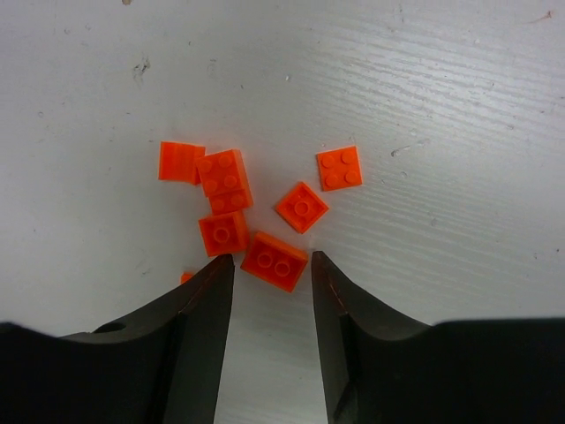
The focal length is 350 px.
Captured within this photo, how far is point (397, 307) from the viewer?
0.504 feet

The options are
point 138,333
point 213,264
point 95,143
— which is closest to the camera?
point 138,333

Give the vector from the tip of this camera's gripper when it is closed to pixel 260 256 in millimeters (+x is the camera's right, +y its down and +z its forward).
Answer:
(-5, -2, -4)

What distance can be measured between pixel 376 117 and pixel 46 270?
0.166 m

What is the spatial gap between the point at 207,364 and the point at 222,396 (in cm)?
8.8

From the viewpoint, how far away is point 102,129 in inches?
5.90

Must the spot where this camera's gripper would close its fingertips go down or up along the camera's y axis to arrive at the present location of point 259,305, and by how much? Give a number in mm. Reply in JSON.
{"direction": "down", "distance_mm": 22}

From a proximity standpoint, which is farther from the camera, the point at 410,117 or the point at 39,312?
the point at 39,312

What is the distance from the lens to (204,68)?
14.1 cm

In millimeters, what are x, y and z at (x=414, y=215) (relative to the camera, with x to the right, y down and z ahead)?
(54, 0, 145)

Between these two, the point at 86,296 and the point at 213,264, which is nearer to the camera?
the point at 213,264

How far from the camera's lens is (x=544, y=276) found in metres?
0.145

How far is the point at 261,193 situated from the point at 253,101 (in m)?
0.038

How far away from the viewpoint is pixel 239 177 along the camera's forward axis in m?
0.137

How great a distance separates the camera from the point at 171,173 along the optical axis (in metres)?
0.145

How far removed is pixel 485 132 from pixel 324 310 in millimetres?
98

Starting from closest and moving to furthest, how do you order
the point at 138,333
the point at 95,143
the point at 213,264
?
the point at 138,333 < the point at 213,264 < the point at 95,143

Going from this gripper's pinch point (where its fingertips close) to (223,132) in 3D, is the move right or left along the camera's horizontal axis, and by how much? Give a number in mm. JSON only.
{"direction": "left", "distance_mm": 20}

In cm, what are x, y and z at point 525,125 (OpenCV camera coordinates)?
(9.4, -3.5, 13.5)

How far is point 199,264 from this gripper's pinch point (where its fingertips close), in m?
0.035

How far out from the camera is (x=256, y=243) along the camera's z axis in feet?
0.476

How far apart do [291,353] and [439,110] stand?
0.404ft

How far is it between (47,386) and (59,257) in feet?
0.488

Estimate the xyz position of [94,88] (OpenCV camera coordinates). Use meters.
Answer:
(-0.080, -0.053, 0.147)

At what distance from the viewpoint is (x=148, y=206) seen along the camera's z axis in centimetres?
15.5

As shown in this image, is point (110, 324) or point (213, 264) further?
point (213, 264)

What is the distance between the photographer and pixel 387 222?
147 millimetres
